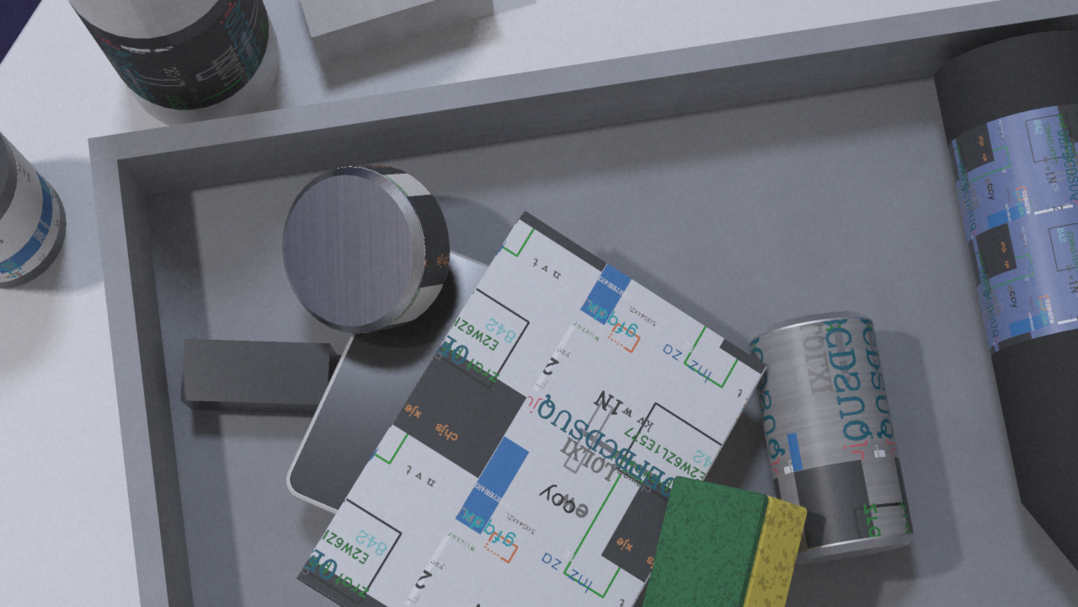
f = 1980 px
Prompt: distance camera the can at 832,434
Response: Approx. 39.4in.

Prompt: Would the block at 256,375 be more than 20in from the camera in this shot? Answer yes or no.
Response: Yes.

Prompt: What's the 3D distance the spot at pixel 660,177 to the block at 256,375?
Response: Approx. 9.8in.

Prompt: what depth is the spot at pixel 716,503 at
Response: Approx. 38.1in.

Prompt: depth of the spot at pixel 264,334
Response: Approx. 42.5in.

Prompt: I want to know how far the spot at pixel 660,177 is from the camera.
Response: Approx. 43.2in.

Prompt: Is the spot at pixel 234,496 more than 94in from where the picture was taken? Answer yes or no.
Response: No.

